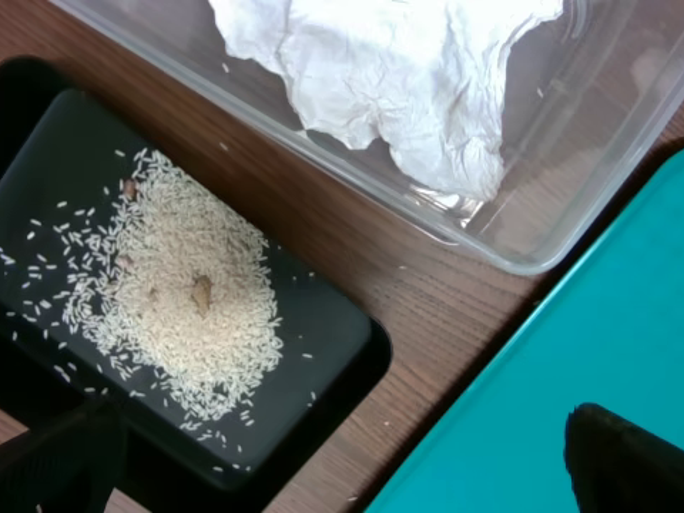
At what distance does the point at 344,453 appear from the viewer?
0.324 meters

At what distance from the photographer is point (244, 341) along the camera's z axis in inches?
12.14

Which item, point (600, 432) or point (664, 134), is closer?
point (600, 432)

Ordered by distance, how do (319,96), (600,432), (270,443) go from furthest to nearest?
(270,443) → (319,96) → (600,432)

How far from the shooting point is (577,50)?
27.5 centimetres

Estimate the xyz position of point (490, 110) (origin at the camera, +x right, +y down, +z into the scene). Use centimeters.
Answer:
(8.6, -8.4, 26.6)

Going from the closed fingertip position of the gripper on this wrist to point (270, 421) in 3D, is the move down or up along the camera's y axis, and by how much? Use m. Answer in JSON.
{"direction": "down", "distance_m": 0.080}

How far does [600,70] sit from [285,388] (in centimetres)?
28.4

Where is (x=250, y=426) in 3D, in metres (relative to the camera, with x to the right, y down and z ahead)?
(-0.064, 0.118, 0.320)

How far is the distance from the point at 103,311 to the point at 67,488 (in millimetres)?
253

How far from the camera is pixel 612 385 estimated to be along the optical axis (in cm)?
31.1

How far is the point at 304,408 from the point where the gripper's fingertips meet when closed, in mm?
235

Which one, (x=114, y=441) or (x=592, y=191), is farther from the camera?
(x=592, y=191)

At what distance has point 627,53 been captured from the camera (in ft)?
0.903

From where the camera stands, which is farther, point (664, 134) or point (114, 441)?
point (664, 134)

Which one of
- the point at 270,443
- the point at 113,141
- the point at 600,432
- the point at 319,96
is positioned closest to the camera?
the point at 600,432

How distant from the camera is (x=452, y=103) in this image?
0.267 m

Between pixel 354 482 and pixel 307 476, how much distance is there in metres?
0.034

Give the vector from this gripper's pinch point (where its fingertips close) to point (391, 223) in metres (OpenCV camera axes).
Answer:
(0.031, -0.056, 0.202)

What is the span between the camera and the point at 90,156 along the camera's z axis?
0.950 feet

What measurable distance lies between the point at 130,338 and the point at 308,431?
13.6 cm

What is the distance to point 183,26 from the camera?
277 mm

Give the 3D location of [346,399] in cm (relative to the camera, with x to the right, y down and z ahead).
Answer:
(0.3, 9.7, 31.2)

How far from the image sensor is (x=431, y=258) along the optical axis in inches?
11.79

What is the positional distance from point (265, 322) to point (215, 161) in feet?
0.355

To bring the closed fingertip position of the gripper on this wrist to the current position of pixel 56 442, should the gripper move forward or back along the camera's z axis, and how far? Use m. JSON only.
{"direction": "back", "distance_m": 0.021}

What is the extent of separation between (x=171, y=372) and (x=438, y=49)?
0.266 meters
